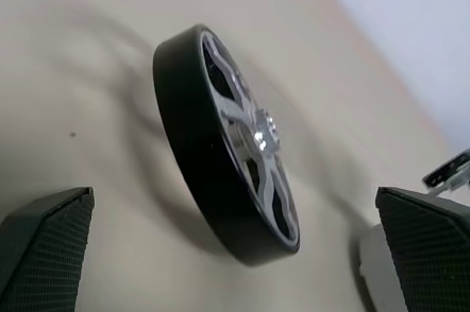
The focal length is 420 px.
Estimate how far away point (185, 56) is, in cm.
11.4
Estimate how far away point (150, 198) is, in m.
0.131
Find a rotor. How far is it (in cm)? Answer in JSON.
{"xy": [228, 150], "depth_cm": 10.2}
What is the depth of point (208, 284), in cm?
12.9
